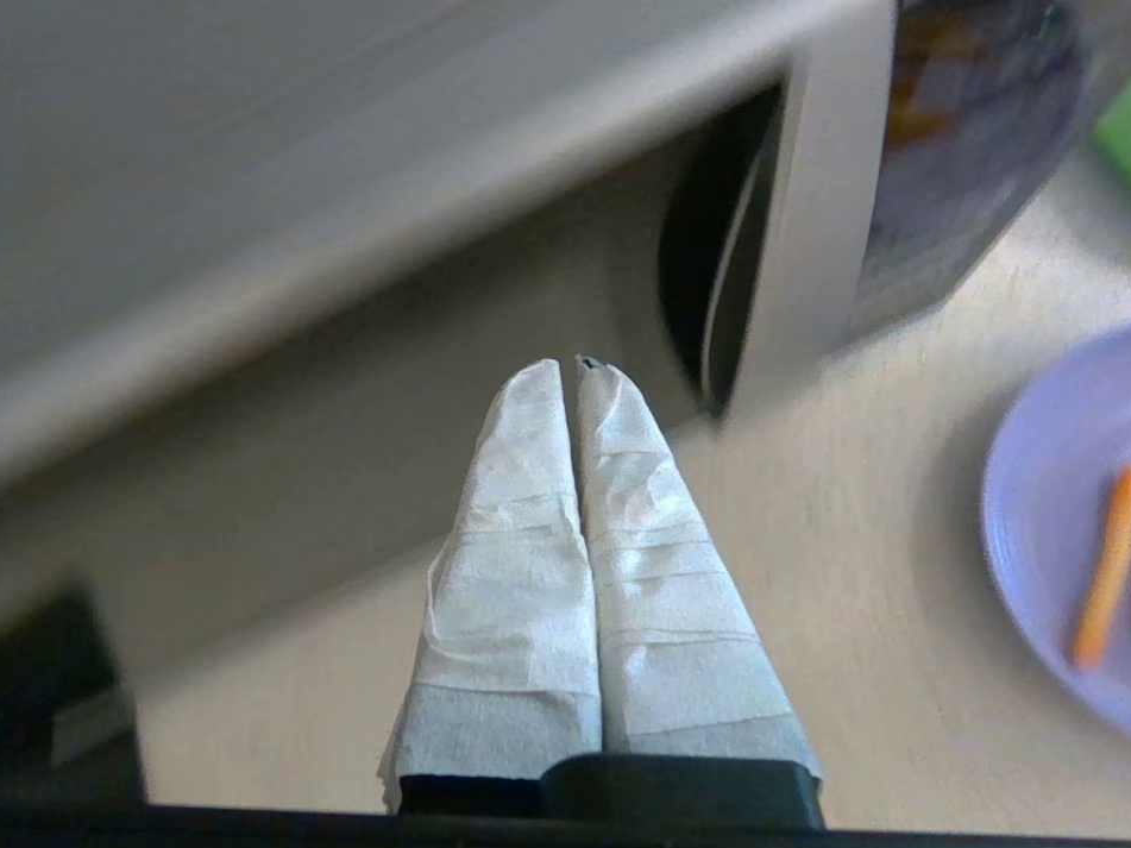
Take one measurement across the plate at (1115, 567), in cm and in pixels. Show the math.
Real size ≈ 17.6 cm
Edge pixels: (1115, 332), (1115, 726)
Size in pixels = 726 − 332 = 394 px
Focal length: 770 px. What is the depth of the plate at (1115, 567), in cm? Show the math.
Depth = focal length × real size / size in pixels = 770 × 17.6 / 394 = 34.4 cm
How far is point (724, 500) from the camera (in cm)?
38.4
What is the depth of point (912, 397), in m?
0.377
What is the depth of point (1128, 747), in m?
0.328
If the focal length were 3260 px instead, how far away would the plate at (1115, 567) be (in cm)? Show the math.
Depth = focal length × real size / size in pixels = 3260 × 17.6 / 394 = 145.6 cm
